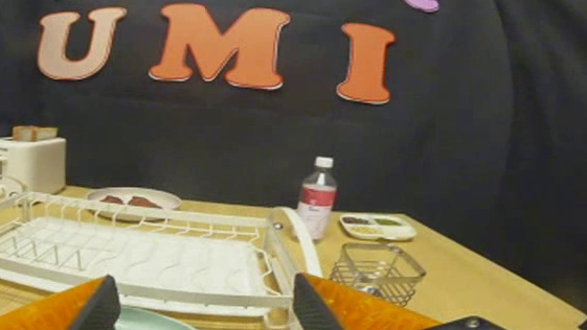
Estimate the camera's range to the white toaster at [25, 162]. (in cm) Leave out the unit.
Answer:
51.8
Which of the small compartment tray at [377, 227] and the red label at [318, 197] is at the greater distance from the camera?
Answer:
small compartment tray
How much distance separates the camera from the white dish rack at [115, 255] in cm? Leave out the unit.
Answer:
41.5
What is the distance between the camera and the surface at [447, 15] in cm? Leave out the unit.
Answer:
88.9
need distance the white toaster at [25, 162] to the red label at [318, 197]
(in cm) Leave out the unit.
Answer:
56.7
